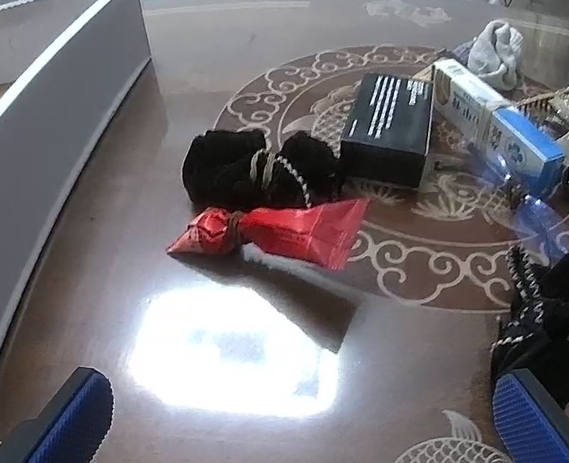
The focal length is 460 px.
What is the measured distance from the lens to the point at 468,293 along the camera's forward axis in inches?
10.52

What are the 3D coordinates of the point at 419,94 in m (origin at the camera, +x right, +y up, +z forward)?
(0.111, 0.114, 0.353)

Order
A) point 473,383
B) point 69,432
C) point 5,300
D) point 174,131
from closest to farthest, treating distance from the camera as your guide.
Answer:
point 69,432, point 473,383, point 5,300, point 174,131

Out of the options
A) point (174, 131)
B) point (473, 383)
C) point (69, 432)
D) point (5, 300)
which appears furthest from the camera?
point (174, 131)

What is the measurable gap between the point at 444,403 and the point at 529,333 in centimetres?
5.9

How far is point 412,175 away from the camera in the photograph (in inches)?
12.42

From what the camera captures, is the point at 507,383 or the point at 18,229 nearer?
the point at 507,383

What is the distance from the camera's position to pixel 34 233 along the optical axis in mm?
306

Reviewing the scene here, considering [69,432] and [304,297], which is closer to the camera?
[69,432]

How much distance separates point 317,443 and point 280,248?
10.8 cm

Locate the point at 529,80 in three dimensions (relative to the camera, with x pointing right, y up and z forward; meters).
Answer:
(0.273, 0.170, 0.439)

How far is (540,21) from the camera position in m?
0.571

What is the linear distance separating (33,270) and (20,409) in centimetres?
11.0

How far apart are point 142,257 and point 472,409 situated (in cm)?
23.1

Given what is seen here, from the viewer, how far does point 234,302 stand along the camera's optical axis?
27.6cm

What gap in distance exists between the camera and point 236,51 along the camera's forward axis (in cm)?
50.4

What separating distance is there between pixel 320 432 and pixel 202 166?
197 mm

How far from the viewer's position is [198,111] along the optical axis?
16.57 inches

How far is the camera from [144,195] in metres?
0.345

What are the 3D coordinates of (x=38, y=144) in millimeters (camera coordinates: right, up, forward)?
(-186, 65, 303)

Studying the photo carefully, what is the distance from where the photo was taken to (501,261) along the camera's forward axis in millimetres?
281

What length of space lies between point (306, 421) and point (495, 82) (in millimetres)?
372

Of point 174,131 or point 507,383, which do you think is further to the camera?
point 174,131
